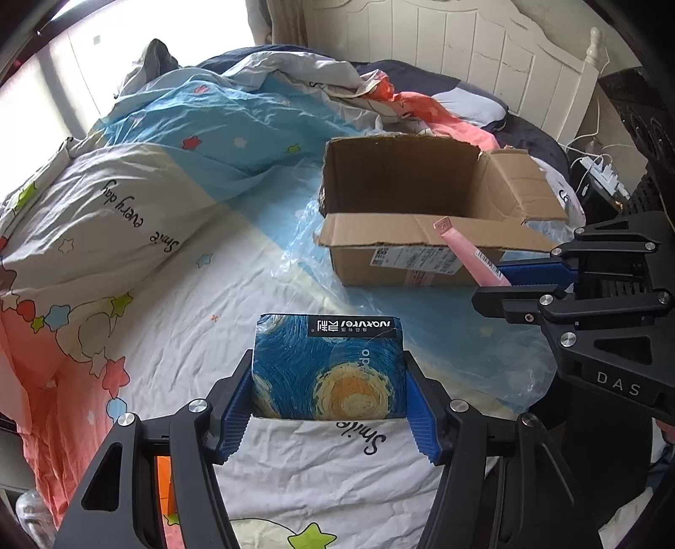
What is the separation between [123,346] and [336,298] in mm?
402

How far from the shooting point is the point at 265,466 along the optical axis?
0.27m

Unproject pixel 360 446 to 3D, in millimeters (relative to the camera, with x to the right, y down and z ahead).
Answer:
(41, 197, 282)

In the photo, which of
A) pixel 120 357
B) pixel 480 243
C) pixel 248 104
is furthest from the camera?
pixel 248 104

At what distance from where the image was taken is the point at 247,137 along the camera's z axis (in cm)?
42.7

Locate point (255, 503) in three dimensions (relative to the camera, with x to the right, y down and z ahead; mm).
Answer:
(-93, 279, 244)

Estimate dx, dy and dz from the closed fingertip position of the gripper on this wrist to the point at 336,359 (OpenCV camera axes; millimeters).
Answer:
(4, -7, -30)

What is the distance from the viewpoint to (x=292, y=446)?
0.932ft

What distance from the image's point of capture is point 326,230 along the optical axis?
0.698 feet

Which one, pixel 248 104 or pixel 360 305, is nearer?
pixel 360 305

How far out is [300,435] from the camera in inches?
11.41

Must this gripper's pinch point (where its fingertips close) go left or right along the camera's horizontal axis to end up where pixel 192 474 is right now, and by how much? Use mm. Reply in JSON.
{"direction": "left", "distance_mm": 34}

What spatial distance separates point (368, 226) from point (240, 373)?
162mm

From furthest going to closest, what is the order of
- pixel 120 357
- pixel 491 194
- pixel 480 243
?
pixel 120 357, pixel 491 194, pixel 480 243

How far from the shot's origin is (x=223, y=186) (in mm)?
441

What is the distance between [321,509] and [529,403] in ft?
1.05

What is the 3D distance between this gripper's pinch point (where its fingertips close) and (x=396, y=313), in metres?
0.25

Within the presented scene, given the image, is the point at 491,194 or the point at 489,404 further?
the point at 491,194

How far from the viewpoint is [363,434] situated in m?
0.29

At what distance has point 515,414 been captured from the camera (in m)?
0.27

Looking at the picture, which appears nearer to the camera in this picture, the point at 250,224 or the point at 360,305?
the point at 360,305

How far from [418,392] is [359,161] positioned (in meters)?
0.37

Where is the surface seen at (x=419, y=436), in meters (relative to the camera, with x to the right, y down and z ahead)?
(0.033, 0.053, 0.079)

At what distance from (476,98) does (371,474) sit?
1124 millimetres

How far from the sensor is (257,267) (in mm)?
422

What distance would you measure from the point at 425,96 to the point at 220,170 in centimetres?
58.0

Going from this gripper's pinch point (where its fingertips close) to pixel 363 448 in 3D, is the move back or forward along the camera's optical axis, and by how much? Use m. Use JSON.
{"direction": "forward", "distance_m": 0.150}
